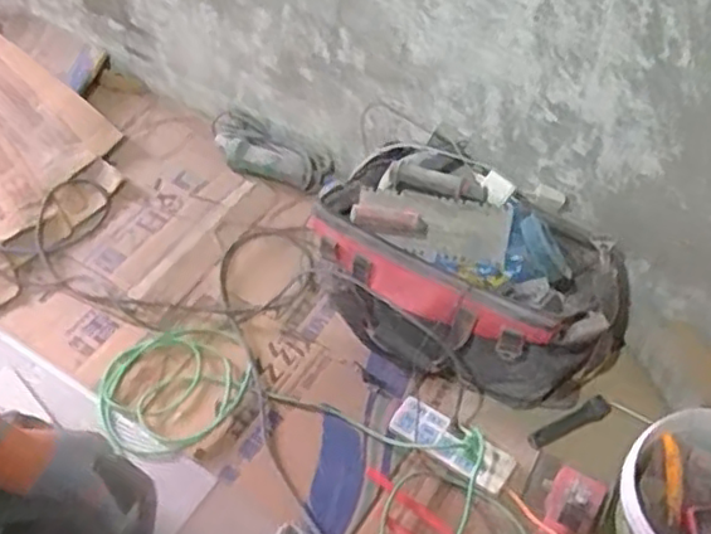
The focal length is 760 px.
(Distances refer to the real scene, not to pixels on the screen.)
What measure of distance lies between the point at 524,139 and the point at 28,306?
101.6 centimetres

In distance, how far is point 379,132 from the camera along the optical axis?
1547 mm

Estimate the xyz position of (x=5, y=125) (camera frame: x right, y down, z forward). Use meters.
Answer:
(-0.798, -0.323, 1.726)

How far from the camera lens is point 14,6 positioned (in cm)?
186.9

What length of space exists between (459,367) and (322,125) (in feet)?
2.06

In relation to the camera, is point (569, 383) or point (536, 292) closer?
point (536, 292)

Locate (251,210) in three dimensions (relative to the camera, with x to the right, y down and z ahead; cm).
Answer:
(-22.5, -12.1, 163.2)

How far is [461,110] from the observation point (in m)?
1.38

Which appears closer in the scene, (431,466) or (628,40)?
(628,40)

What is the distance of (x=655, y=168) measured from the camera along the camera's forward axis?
4.023 ft

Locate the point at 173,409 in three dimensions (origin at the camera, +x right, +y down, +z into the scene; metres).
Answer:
(-0.345, 0.270, 1.428)

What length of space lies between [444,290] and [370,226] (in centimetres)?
16.8

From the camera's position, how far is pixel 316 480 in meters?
1.33

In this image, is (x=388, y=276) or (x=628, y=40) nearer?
(x=628, y=40)

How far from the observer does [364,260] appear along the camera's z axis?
1302 millimetres

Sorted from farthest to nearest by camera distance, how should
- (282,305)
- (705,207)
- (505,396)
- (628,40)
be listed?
1. (282,305)
2. (505,396)
3. (705,207)
4. (628,40)

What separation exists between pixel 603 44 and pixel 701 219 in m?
0.34

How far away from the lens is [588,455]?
130.7cm

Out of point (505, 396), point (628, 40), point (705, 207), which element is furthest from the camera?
point (505, 396)

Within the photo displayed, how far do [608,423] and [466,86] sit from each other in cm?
64.3

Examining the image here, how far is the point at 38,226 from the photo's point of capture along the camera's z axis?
5.236ft

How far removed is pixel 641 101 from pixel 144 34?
111.1 cm

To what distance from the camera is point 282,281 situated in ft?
5.04
